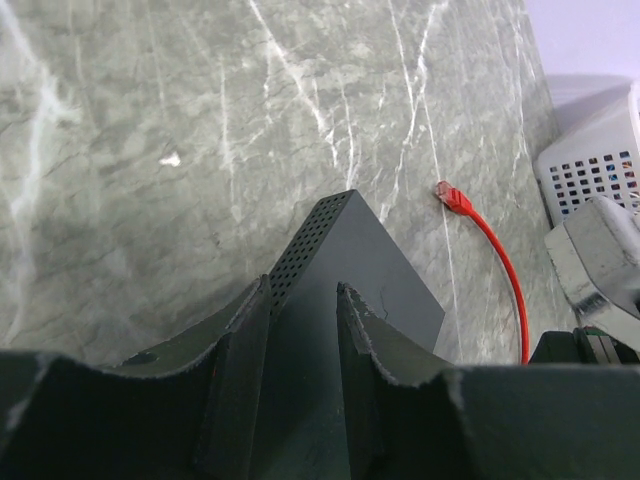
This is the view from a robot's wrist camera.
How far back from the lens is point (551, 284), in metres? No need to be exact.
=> 0.45m.
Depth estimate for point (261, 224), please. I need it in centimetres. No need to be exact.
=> 18cm.
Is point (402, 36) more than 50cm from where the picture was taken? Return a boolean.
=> False
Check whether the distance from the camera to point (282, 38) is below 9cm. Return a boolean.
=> False
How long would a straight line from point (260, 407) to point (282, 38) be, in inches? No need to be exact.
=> 7in.
